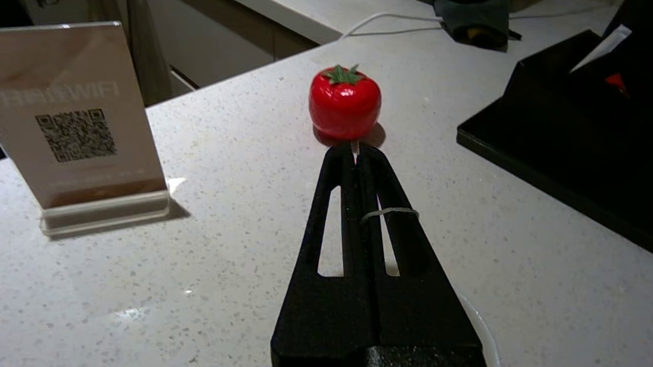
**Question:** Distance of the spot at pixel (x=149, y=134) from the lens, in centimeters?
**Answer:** 30.3 centimeters

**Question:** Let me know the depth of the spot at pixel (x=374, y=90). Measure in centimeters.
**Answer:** 39.3 centimeters

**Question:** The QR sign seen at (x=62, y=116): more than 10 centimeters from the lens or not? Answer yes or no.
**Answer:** Yes

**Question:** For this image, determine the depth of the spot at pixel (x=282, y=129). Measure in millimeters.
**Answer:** 432 millimeters

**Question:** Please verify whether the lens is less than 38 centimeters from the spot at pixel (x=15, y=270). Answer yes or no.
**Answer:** Yes

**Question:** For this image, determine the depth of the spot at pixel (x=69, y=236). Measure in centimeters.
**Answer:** 31.3 centimeters

